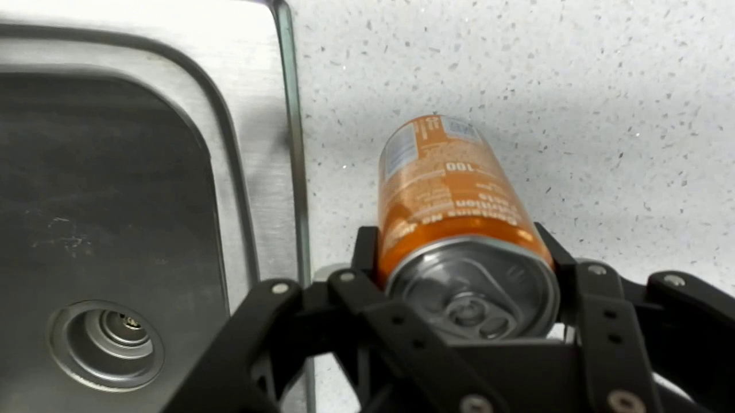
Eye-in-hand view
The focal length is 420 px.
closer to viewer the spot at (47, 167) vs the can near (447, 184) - the can near (447, 184)
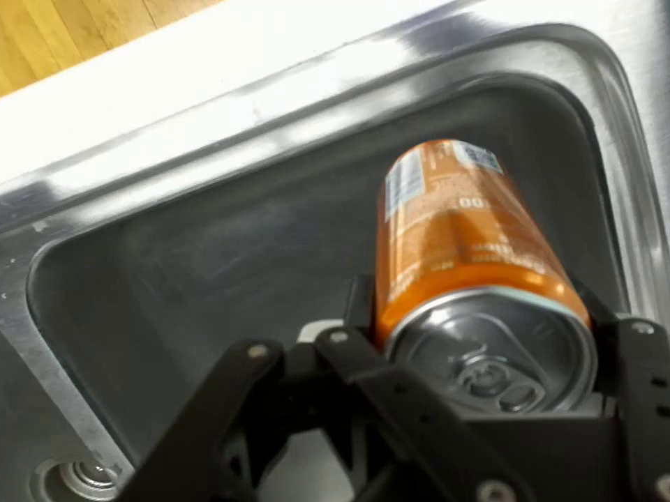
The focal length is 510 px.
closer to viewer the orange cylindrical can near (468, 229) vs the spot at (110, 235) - the orange cylindrical can near (468, 229)
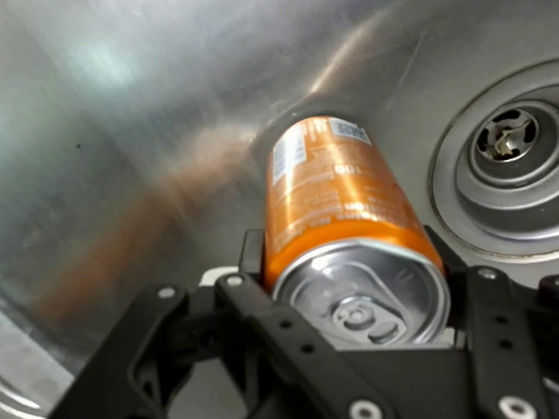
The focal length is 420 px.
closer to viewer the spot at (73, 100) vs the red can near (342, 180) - the red can near (342, 180)
